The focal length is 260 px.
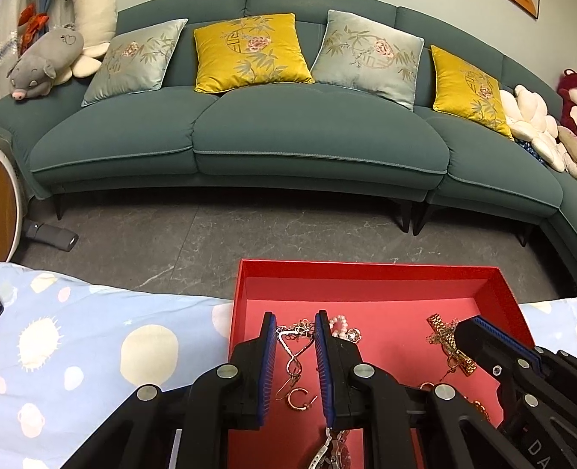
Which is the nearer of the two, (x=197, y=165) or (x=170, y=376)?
(x=170, y=376)

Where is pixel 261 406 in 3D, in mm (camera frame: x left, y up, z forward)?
(8, -50, 66)

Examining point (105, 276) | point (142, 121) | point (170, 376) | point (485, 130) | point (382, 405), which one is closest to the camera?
point (382, 405)

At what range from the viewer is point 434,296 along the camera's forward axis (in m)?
0.218

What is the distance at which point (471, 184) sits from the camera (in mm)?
644

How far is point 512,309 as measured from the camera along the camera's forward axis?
16.8 cm

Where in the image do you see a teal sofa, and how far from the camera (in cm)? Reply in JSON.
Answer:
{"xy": [296, 131], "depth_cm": 61.4}

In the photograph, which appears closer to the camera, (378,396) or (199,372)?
(378,396)

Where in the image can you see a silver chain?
(294, 355)

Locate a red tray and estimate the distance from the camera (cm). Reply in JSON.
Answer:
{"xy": [365, 274], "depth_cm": 19.5}

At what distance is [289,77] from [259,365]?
960 millimetres

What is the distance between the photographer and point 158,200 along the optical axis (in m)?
0.948

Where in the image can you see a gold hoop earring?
[299, 398]

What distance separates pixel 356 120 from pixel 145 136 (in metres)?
0.561

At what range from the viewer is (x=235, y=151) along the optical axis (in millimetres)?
620

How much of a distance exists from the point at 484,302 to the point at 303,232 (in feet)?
2.214

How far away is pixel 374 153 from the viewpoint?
2.047 feet

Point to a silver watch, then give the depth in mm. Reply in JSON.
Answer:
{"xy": [335, 456], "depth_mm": 114}

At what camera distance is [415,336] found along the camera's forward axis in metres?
0.195

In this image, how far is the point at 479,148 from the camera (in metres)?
0.658

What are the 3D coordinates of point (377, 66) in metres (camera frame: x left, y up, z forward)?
(-0.322, 0.631, 0.805)

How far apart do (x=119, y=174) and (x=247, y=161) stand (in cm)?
39.0
